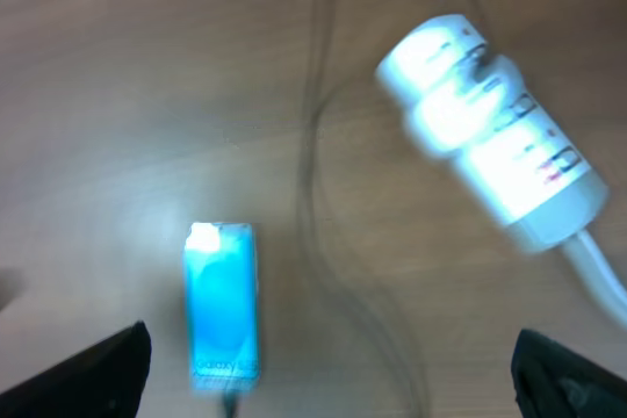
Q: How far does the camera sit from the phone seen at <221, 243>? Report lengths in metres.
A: 0.358 m.
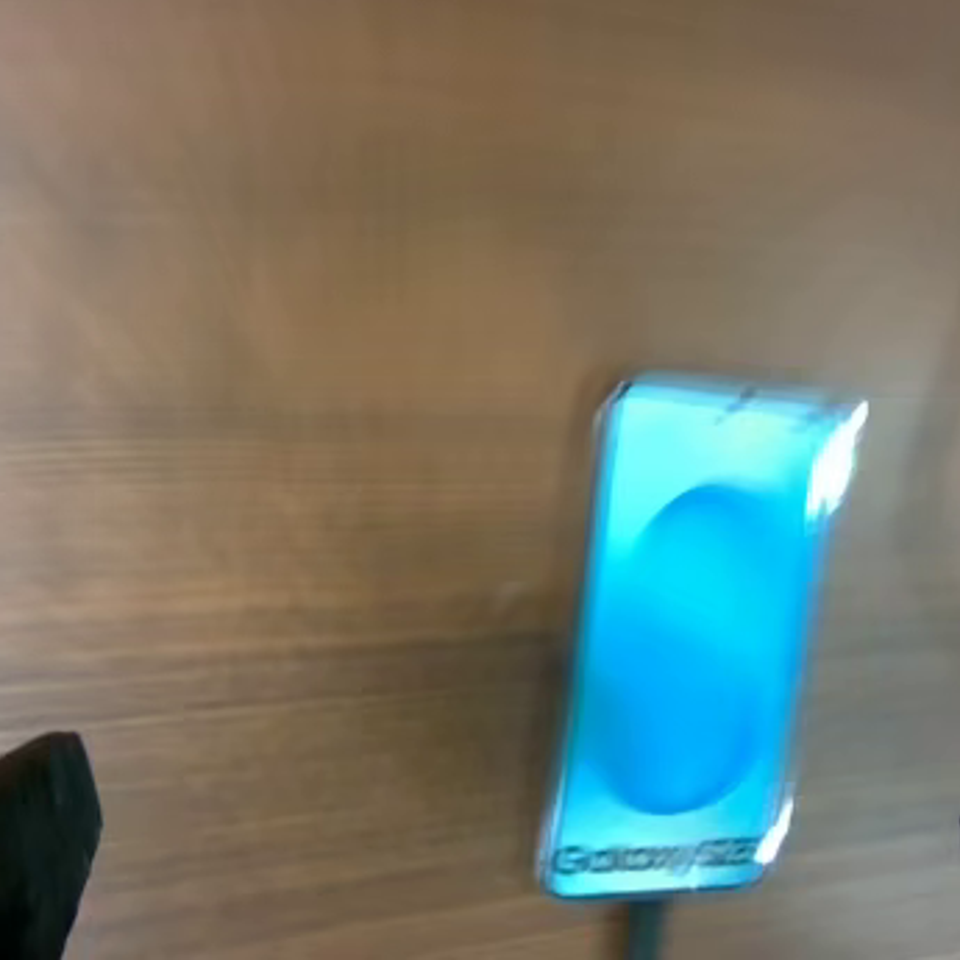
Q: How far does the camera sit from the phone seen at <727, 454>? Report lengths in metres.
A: 0.247 m.
